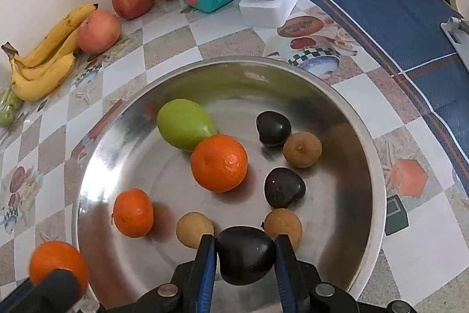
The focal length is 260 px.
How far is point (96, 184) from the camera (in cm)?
20.1
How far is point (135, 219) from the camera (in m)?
0.171
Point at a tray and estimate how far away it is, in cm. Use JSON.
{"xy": [359, 157], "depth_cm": 14.9}
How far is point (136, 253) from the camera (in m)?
0.190
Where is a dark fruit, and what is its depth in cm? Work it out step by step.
Pixel: (246, 255)
Endpoints: (219, 259), (275, 250)
Size in pixels = sqrt((275 - 219)**2 + (259 - 250)**2) = 57 px
Physical size ~ 2.6 cm
Depth = focal length * physical size / size in pixels = 260 * 2.6 / 57 = 11.9 cm
